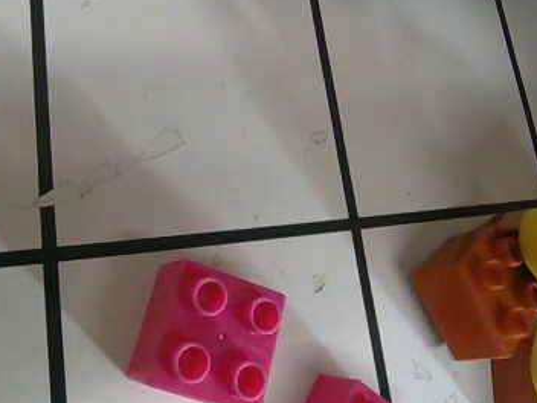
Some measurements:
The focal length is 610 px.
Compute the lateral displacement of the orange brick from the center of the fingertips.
7.9 cm right.

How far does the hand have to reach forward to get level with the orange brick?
7.7 cm.

